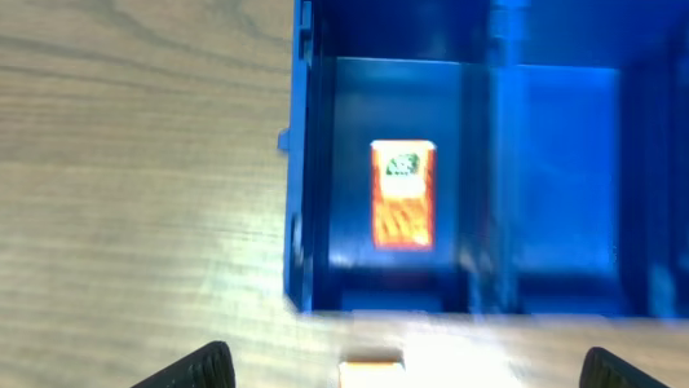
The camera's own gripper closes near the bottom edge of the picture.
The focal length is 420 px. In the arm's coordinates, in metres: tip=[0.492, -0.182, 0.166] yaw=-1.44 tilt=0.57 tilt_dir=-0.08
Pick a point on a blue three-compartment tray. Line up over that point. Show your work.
Blue three-compartment tray: at (612, 104)
Where the gripper would land: (382, 303)
Offset right in the image ≈ 0.149 m
Offset up in the image ≈ 0.128 m
Image right, in the arm's axes = (cos(yaw), sin(yaw)) = (cos(-1.44), sin(-1.44)) = (0.130, -0.991)
Image up, in the arm's axes = (-sin(yaw), cos(yaw)) = (0.991, 0.130)
Move = offset right × image right + offset up × image up = 0.149 × (0.130, -0.991) + 0.128 × (0.991, 0.130) = (0.146, -0.131) m
New position = tip + move = (0.492, -0.182) + (0.146, -0.131) = (0.638, -0.313) m
Length of the move = √(0.146² + (-0.131)²) = 0.196 m
Already lined up (within 0.02 m)? 0.196 ≥ 0.02, so no
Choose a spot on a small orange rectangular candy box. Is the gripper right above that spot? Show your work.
Small orange rectangular candy box: at (402, 157)
Where the gripper would land: (382, 303)
Offset right in the image ≈ 0.010 m
Offset up in the image ≈ 0.080 m
Image right, in the arm's axes = (cos(yaw), sin(yaw)) = (cos(-1.44), sin(-1.44)) = (0.130, -0.991)
Image up, in the arm's axes = (-sin(yaw), cos(yaw)) = (0.991, 0.130)
Move = offset right × image right + offset up × image up = 0.010 × (0.130, -0.991) + 0.080 × (0.991, 0.130) = (0.081, 0.000) m
New position = tip + move = (0.492, -0.182) + (0.081, 0.000) = (0.573, -0.182) m
Length of the move = √(0.081² + 0.000²) = 0.081 m
Lined up (within 0.02 m)? 0.081 ≥ 0.02, so no
